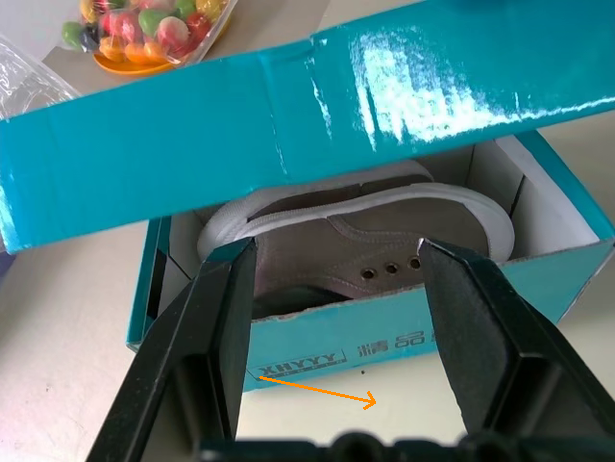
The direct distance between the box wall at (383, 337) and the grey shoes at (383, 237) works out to 51 millimetres.
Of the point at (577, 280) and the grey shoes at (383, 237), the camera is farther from the grey shoes at (383, 237).
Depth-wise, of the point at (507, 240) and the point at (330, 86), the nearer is the point at (330, 86).
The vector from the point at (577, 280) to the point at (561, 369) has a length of 124 millimetres.
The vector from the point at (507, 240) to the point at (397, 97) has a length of 125 millimetres.
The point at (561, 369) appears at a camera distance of 60 millimetres.
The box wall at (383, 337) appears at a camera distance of 190 millimetres.
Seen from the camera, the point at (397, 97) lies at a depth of 108 millimetres.
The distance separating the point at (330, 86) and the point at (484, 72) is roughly 43 millimetres.
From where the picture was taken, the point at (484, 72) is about 105 millimetres away.
